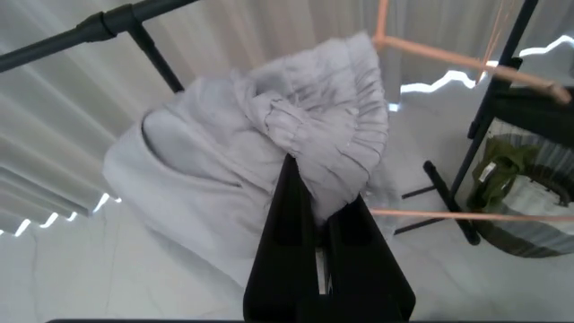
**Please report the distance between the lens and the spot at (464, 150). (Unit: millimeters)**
1384 millimeters

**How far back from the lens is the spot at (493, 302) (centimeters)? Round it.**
105 centimeters

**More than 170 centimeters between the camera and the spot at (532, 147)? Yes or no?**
No

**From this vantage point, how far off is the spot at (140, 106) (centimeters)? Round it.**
131 centimeters

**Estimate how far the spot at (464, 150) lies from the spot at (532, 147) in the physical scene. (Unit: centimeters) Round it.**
61 centimeters

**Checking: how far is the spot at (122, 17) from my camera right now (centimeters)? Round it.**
43 centimeters

